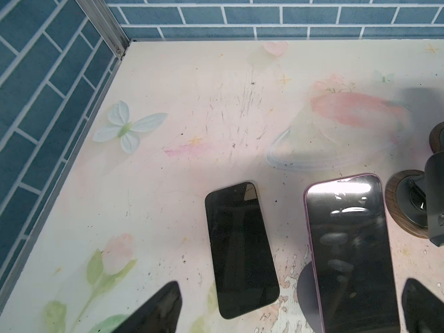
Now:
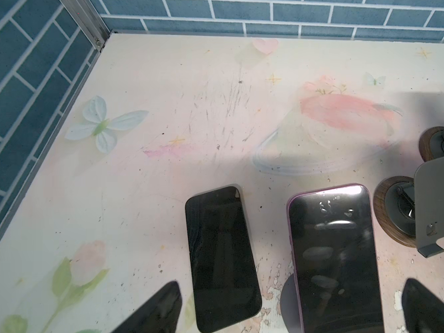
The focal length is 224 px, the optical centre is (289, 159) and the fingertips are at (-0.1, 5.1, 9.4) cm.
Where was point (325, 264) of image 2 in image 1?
[341, 249]
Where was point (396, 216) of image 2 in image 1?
[407, 208]
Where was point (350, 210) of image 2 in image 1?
[363, 198]
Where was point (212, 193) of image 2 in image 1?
[229, 188]
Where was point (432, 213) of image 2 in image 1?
[443, 203]
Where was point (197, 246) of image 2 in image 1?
[217, 238]
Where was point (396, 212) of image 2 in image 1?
[408, 204]
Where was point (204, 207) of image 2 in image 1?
[222, 202]
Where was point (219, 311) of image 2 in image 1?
[239, 298]
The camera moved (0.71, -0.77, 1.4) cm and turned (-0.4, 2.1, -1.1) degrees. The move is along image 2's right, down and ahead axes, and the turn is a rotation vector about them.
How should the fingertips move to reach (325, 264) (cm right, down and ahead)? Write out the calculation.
Match in image 1: (341, 249)
Lens distortion: small, but non-square pixels can throw off triangulation
Estimated depth ≈ 18.1 cm
Right of the camera ≈ 2.9 cm
Down from the camera ≈ 7.8 cm
From the fingertips = (right, down, depth) - fingertips = (2.9, 7.8, 18.1) - (-0.1, 5.1, 9.4) = (3.0, 2.7, 8.7) cm
Would the fingertips close on that exact spot? no
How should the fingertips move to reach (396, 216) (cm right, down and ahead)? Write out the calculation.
Match in image 1: (407, 208)
Lens distortion: small
With the camera's turn undone = (407, 208) rotated by (0.4, -2.1, 1.1) degrees = (396, 208)
Shift in y = 208 - 216 = -8 px, too small to triangulate
Estimated depth ≈ 30.0 cm
Right of the camera ≈ 14.3 cm
Down from the camera ≈ 7.0 cm
From the fingertips = (right, down, depth) - fingertips = (14.3, 7.0, 30.0) - (-0.1, 5.1, 9.4) = (14.4, 1.9, 20.6) cm
Would the fingertips close on that exact spot? no
